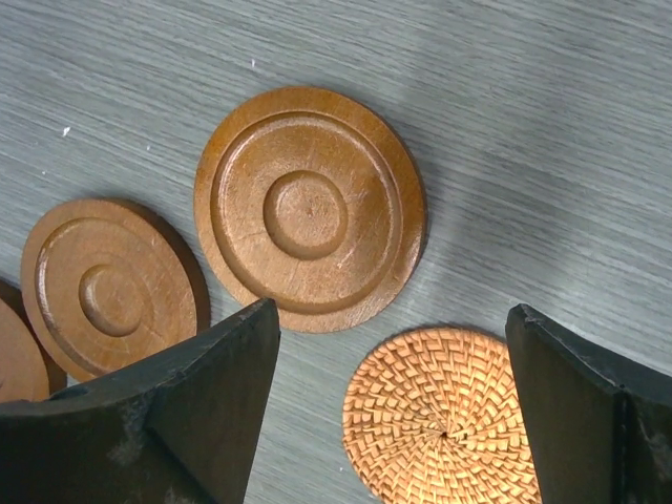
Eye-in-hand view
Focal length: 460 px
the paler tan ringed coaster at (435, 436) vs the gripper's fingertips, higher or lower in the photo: lower
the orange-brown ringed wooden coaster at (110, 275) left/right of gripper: left
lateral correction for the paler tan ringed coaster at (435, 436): right
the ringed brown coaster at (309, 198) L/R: left
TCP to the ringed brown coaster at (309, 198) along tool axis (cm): 7
